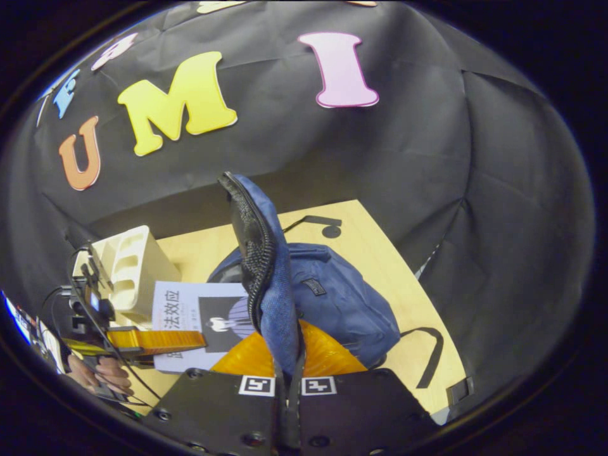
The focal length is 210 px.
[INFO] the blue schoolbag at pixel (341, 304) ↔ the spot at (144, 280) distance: 40.3 centimetres
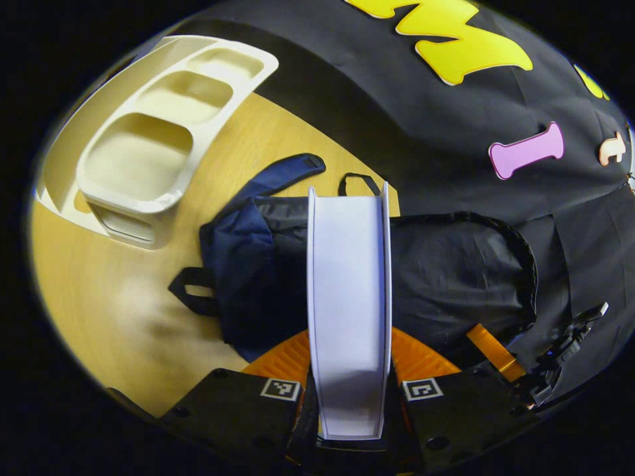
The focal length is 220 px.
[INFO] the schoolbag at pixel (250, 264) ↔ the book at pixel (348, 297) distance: 18.3 centimetres
